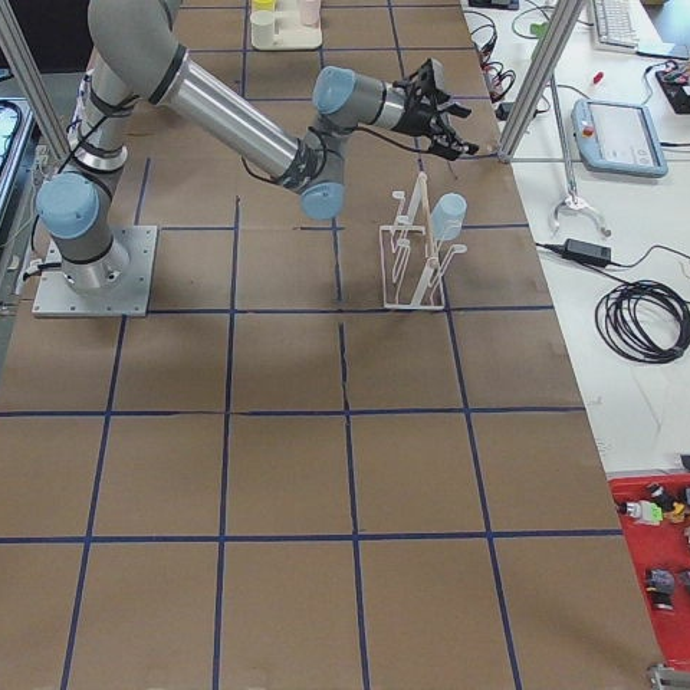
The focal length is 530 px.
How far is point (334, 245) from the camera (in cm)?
126.9
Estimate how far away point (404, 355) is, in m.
1.121
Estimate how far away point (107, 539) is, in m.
0.946
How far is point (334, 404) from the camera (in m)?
1.068
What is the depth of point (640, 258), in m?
1.337
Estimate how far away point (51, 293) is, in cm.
118.5
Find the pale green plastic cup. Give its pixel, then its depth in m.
(262, 26), 1.604 m
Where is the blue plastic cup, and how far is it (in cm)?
(447, 214), 112.1 cm
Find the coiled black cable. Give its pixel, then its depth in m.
(643, 321), 1.235 m
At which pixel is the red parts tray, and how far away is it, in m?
(684, 529), 1.001 m
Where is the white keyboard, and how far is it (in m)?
(621, 29), 1.767 m
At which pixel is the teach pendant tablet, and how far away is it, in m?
(613, 138), 1.517 m
